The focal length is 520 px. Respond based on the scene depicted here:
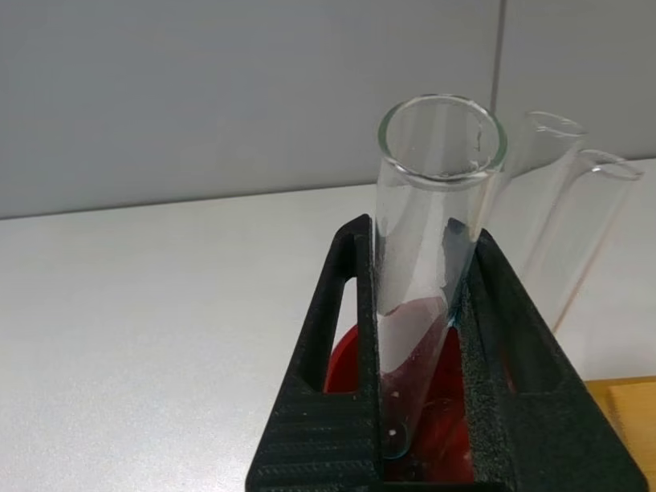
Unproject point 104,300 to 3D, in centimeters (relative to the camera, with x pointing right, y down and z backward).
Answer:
(-14.6, 3.6, -35.2)

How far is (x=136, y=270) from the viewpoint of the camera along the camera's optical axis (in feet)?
1.188

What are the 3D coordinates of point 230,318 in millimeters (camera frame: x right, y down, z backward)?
(-59, 45, -325)

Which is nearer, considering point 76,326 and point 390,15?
point 390,15

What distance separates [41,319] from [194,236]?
0.364 feet

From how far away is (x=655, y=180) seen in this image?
1.066 feet

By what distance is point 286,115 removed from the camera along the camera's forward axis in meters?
0.322

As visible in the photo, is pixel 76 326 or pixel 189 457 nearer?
pixel 189 457

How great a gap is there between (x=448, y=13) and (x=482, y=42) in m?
0.026

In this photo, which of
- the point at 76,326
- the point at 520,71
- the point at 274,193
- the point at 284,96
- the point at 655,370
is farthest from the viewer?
the point at 274,193

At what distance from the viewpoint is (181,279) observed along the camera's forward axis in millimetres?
350

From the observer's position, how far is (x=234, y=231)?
367 mm

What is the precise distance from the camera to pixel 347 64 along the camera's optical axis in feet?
0.954

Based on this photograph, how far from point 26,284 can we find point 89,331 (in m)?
0.072

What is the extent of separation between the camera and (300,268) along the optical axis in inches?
13.31

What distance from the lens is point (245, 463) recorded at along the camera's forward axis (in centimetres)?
27.0

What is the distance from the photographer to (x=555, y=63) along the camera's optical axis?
28.3cm

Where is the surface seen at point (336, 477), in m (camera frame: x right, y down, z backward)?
(0.001, 0.031, -0.069)

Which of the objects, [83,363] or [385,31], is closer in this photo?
[385,31]

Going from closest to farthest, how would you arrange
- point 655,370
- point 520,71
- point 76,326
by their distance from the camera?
point 655,370 < point 520,71 < point 76,326

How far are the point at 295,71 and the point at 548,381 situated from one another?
0.827 feet

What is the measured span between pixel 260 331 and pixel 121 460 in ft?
0.328

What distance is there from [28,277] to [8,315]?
0.030 m
